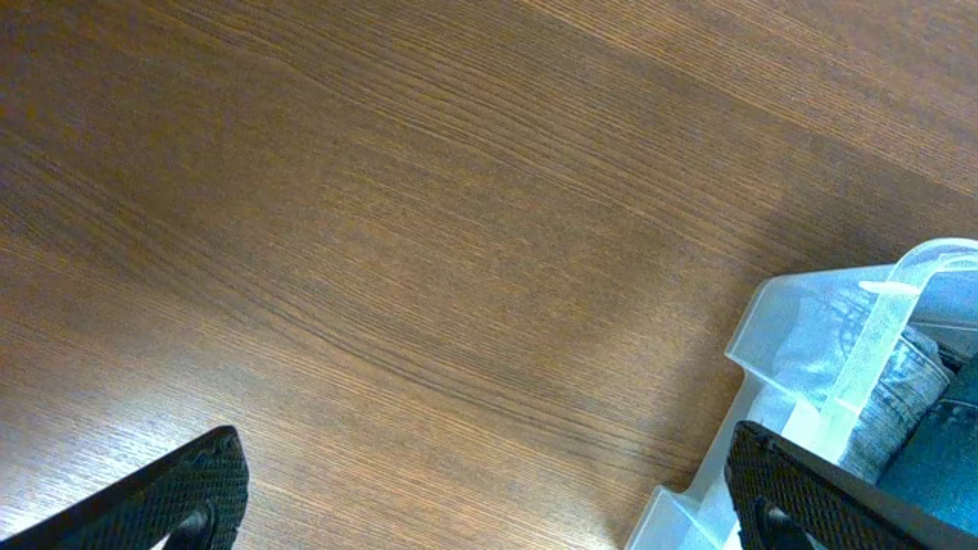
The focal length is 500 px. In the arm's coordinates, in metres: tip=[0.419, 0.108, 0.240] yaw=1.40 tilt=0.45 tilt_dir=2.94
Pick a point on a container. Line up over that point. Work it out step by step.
Container: pixel (919, 291)
Where the gripper would land: (482, 321)
Gap right in the picture ≈ 0.188 m
Gap up in the picture ≈ 0.029 m
Picture right, in the arm's axes = (cos(yaw), sin(yaw)) = (cos(1.40), sin(1.40)) = (0.170, 0.985)
Picture up, in the arm's axes = (-sin(yaw), cos(yaw)) = (-0.985, 0.170)
Move = gap right * picture right + gap up * picture up = 0.188 * (0.170, 0.985) + 0.029 * (-0.985, 0.170) = (0.003, 0.190) m
Target = tip + move = (0.419, 0.108) + (0.003, 0.190) = (0.422, 0.298) m
Length of the move = sqrt(0.003^2 + 0.190^2) = 0.190 m
Lined up before moving (within 0.02 m)? 0.190 >= 0.02, so no
